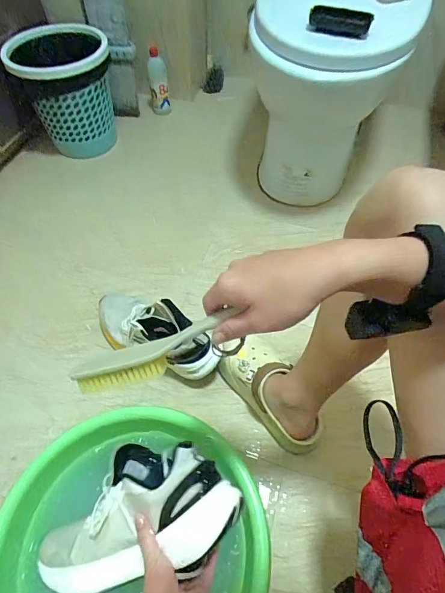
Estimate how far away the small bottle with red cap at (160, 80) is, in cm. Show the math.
Opposite edges: (154, 45), (161, 114)
Physical size ≈ 22.9 cm
Size in pixels = √((161 - 154)² + (114 - 45)²) = 69 px
Focal length ≈ 370 px
Depth = focal length × physical size / size in pixels = 370 × 22.9 / 69 = 122.8 cm
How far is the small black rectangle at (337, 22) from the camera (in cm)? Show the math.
Opposite edges: (308, 17), (370, 26)
Physical size ≈ 11.6 cm
Size in pixels = √((370 - 308)² + (26 - 17)²) = 63 px
Depth = focal length × physical size / size in pixels = 370 × 11.6 / 63 = 68.1 cm
